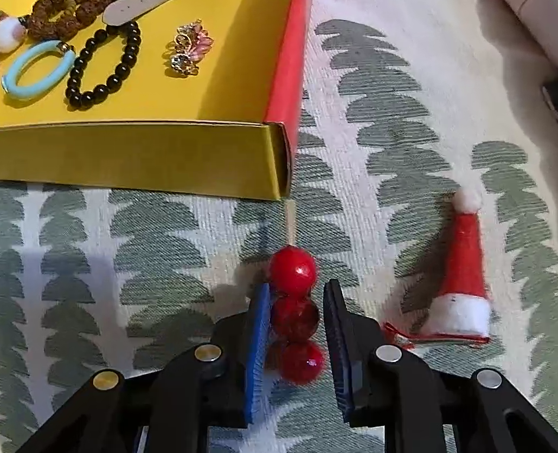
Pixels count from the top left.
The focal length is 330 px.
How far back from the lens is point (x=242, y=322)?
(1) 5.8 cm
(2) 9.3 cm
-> (2) 9.3 cm
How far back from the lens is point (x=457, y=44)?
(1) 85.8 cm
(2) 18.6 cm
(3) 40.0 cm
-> (2) 18.6 cm
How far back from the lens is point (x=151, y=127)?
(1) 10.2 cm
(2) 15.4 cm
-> (1) 10.2 cm
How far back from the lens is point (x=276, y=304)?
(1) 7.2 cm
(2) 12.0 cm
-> (2) 12.0 cm
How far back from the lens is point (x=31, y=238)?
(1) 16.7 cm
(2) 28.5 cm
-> (1) 16.7 cm
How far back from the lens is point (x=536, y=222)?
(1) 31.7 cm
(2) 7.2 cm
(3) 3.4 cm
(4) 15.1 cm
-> (4) 15.1 cm
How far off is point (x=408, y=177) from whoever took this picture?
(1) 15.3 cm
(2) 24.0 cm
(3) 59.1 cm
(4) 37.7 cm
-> (1) 15.3 cm
